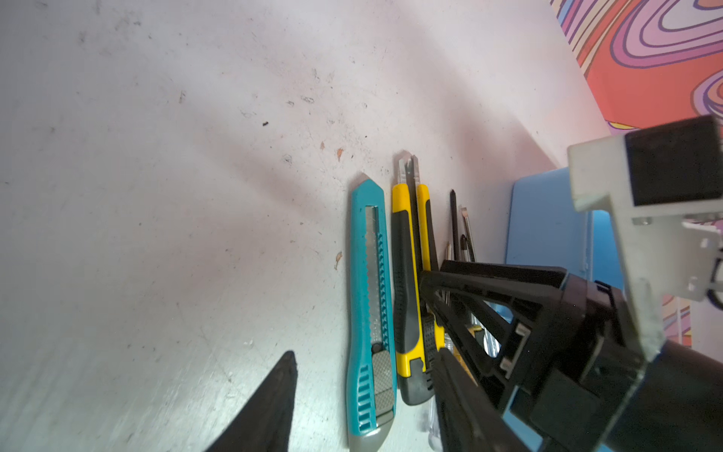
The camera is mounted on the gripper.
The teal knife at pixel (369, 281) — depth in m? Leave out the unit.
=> 0.17
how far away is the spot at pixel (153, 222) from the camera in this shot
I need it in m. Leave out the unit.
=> 0.11
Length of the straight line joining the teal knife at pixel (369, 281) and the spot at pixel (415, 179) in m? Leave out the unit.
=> 0.08
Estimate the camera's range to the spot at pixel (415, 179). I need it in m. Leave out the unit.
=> 0.19
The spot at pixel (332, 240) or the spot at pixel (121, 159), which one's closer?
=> spot at pixel (121, 159)
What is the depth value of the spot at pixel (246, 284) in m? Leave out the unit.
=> 0.13
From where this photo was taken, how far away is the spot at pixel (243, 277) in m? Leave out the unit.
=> 0.13
